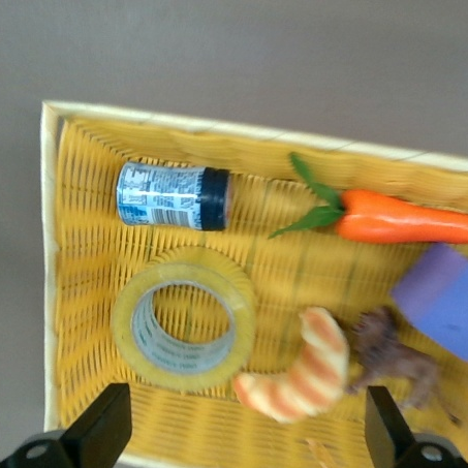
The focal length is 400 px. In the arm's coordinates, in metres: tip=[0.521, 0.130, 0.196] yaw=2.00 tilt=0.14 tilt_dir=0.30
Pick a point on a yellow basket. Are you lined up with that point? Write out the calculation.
Yellow basket: pixel (200, 436)
Going straight down, the gripper lands at: (267, 262)
Error right in the image ≈ -0.062 m
Error up in the image ≈ -0.154 m
Image right, in the arm's axes = (cos(yaw), sin(yaw)) = (cos(2.00), sin(2.00)) = (-0.416, 0.909)
Image up, in the arm's axes = (-sin(yaw), cos(yaw)) = (-0.909, -0.416)
Move = error right × image right + error up × image up = -0.062 × (-0.416, 0.909) + (-0.154) × (-0.909, -0.416) = (0.166, 0.008) m
Goal = tip + move = (0.521, 0.130) + (0.166, 0.008) = (0.687, 0.138) m
Distance to move = √(0.166² + 0.008²) = 0.166 m
Lined up (within 0.02 m)? 0.166 ≥ 0.02, so no
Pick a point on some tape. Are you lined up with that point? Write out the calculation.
Tape: pixel (168, 362)
Going straight down, the gripper lands at: (267, 262)
Error right in the image ≈ -0.082 m
Error up in the image ≈ -0.074 m
Image right, in the arm's axes = (cos(yaw), sin(yaw)) = (cos(2.00), sin(2.00)) = (-0.416, 0.909)
Image up, in the arm's axes = (-sin(yaw), cos(yaw)) = (-0.909, -0.416)
Move = error right × image right + error up × image up = -0.082 × (-0.416, 0.909) + (-0.074) × (-0.909, -0.416) = (0.101, -0.044) m
Goal = tip + move = (0.521, 0.130) + (0.101, -0.044) = (0.622, 0.086) m
Distance to move = √(0.101² + (-0.044)²) = 0.110 m
Lined up (within 0.02 m)? 0.110 ≥ 0.02, so no
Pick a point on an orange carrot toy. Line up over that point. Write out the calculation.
Orange carrot toy: pixel (366, 216)
Going straight down, the gripper lands at: (267, 262)
Error right in the image ≈ 0.075 m
Error up in the image ≈ 0.047 m
Image right, in the arm's axes = (cos(yaw), sin(yaw)) = (cos(2.00), sin(2.00)) = (-0.416, 0.909)
Image up, in the arm's axes = (-sin(yaw), cos(yaw)) = (-0.909, -0.416)
Move = error right × image right + error up × image up = 0.075 × (-0.416, 0.909) + 0.047 × (-0.909, -0.416) = (-0.074, 0.049) m
Goal = tip + move = (0.521, 0.130) + (-0.074, 0.049) = (0.447, 0.179) m
Distance to move = √((-0.074)² + 0.049²) = 0.089 m
Lined up before moving (within 0.02 m)? 0.089 ≥ 0.02, so no
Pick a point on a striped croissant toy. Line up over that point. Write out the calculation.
Striped croissant toy: pixel (304, 392)
Going straight down, the gripper lands at: (267, 262)
Error right in the image ≈ 0.031 m
Error up in the image ≈ -0.108 m
Image right, in the arm's axes = (cos(yaw), sin(yaw)) = (cos(2.00), sin(2.00)) = (-0.416, 0.909)
Image up, in the arm's axes = (-sin(yaw), cos(yaw)) = (-0.909, -0.416)
Move = error right × image right + error up × image up = 0.031 × (-0.416, 0.909) + (-0.108) × (-0.909, -0.416) = (0.085, 0.073) m
Goal = tip + move = (0.521, 0.130) + (0.085, 0.073) = (0.606, 0.203) m
Distance to move = √(0.085² + 0.073²) = 0.112 m
Lined up before moving (within 0.02 m)? 0.112 ≥ 0.02, so no
